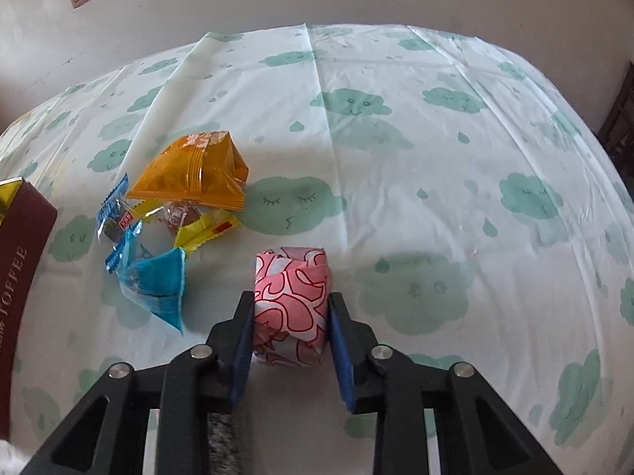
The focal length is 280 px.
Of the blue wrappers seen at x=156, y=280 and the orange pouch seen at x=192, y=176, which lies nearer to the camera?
the blue wrappers

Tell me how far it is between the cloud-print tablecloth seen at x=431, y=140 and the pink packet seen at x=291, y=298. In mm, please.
160 mm

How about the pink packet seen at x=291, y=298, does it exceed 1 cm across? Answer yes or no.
yes

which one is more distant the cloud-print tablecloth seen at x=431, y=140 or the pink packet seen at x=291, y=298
the cloud-print tablecloth

